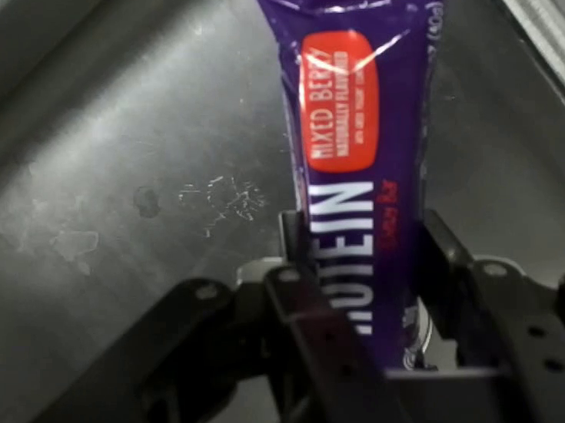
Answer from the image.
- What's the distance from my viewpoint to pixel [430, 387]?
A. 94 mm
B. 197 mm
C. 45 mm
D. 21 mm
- A.
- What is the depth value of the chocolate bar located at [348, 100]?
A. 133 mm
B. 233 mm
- A.
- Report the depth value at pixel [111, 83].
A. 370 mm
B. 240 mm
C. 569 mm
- A.
